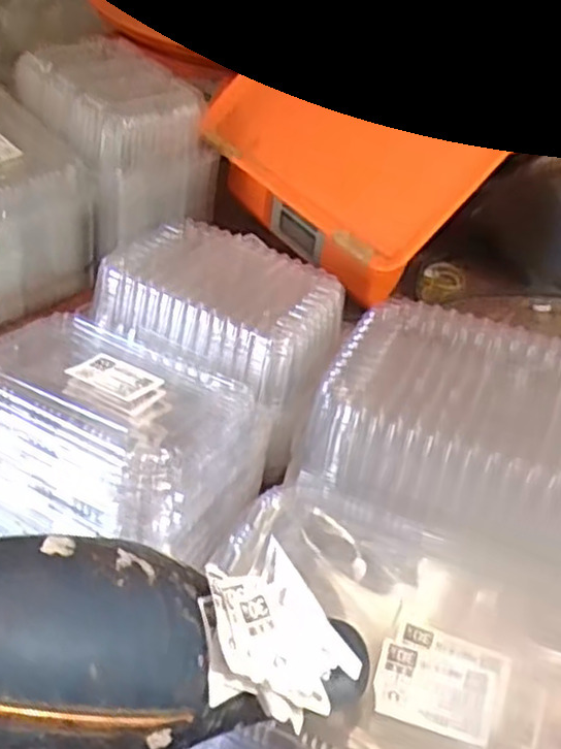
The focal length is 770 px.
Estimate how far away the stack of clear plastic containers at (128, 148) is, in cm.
86.7
